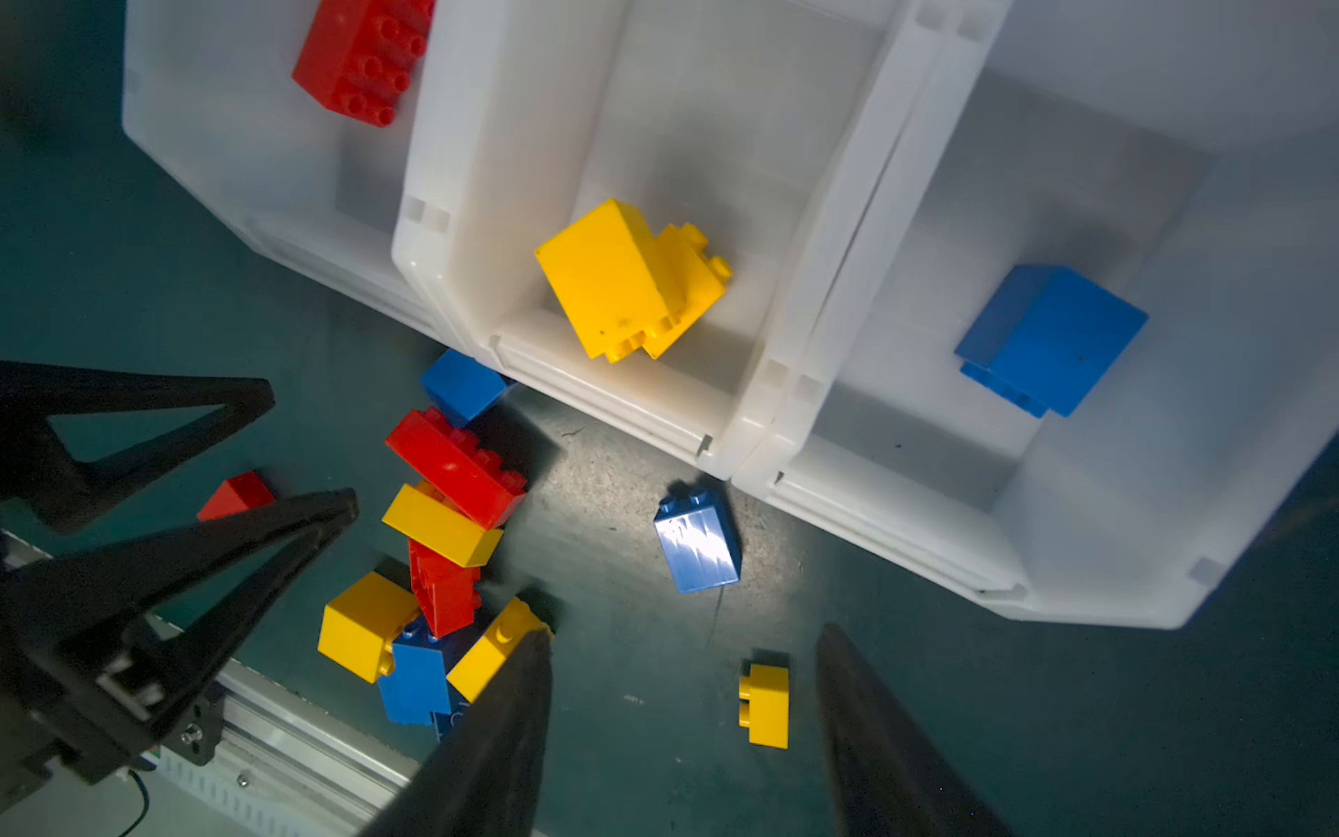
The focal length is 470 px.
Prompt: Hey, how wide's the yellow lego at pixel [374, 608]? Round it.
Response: A gripper closing on the yellow lego at pixel [374, 608] needs an opening of about 4 cm.

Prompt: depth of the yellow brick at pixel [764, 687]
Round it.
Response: The depth of the yellow brick at pixel [764, 687] is 23 cm.

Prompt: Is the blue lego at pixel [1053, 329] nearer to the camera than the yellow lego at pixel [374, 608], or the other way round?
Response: Looking at the yellow lego at pixel [374, 608] and the blue lego at pixel [1053, 329], the camera sits closer to the blue lego.

